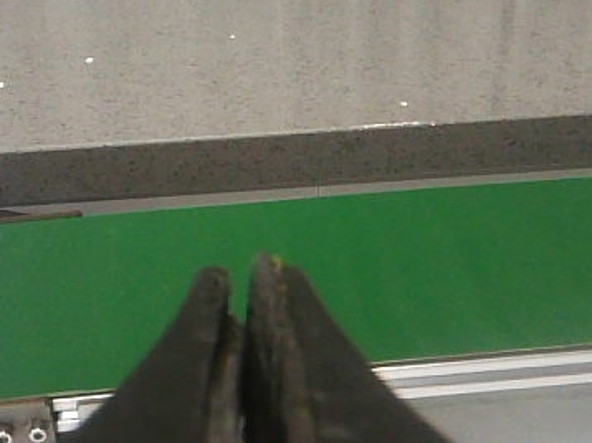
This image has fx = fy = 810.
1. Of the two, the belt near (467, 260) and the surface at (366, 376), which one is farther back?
The belt near (467, 260)
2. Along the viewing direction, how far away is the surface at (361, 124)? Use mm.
542 mm
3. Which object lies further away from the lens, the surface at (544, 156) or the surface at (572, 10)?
The surface at (572, 10)
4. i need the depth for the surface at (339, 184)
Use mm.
558 mm
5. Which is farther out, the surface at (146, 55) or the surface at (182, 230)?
The surface at (146, 55)
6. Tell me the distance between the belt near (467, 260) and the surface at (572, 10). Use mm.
389 mm
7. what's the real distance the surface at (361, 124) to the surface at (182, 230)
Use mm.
146 mm
